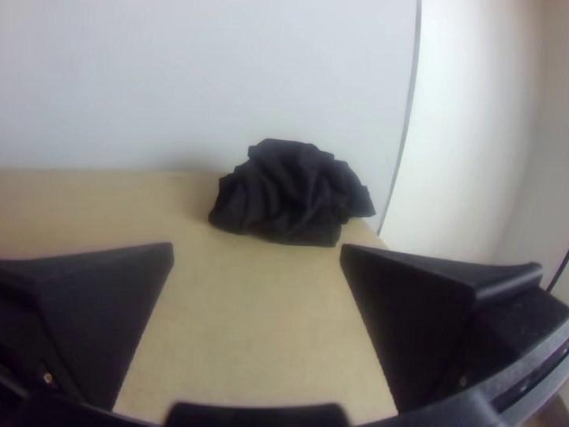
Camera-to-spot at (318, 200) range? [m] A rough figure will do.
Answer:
0.36
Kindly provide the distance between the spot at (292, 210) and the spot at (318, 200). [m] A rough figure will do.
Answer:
0.04
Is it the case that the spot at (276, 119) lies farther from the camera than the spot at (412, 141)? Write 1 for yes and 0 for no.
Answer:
0
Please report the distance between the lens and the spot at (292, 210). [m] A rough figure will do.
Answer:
0.35
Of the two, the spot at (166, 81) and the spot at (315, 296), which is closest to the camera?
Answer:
spot at (315, 296)
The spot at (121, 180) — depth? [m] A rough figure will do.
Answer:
0.45
